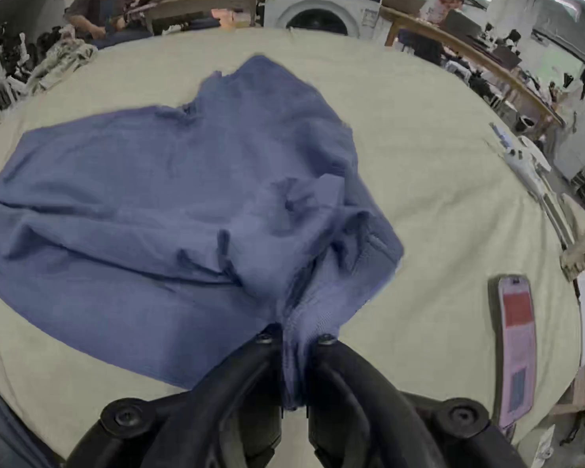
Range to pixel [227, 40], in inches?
Maybe 17.2 in.
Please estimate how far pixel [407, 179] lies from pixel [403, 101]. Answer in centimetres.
Approximately 21.0 cm.
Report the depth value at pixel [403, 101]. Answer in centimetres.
I'd estimate 31.3 cm.
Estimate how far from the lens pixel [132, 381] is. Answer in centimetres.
About 10.3 cm from the camera.
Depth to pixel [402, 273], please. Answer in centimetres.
It's about 16.0 cm away.
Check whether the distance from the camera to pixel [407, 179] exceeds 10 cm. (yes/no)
yes
